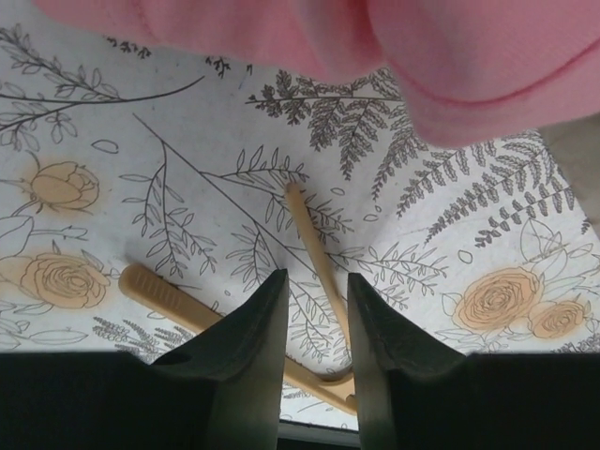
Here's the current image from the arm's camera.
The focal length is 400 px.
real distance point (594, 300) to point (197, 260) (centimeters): 18
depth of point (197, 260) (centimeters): 15
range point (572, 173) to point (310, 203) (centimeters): 9
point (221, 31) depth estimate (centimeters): 8
